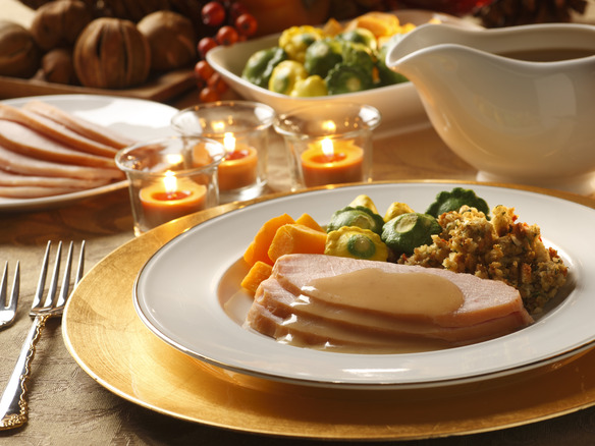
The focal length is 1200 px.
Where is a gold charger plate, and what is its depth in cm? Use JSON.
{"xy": [388, 410], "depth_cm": 54.6}
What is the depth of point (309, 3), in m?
1.22
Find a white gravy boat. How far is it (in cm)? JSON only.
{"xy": [523, 101], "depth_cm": 78.3}
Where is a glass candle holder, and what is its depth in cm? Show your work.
Position in the image: (170, 178)
Opposite edges: (129, 200), (225, 150)
Span in pixels = sqrt((225 - 129)^2 + (200 - 150)^2) = 108 px
True span: about 7.2 cm
Depth = focal length * true span / span in pixels = 1200 * 7.2 / 108 = 80.0 cm
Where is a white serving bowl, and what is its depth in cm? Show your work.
Position in the image: (382, 97)
Opposite edges: (215, 70), (480, 28)
Span in pixels = sqrt((480 - 215)^2 + (70 - 28)^2) = 268 px
True span: about 21.7 cm
Depth = focal length * true span / span in pixels = 1200 * 21.7 / 268 = 97.2 cm
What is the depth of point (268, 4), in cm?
119.1
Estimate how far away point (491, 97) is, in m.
0.79
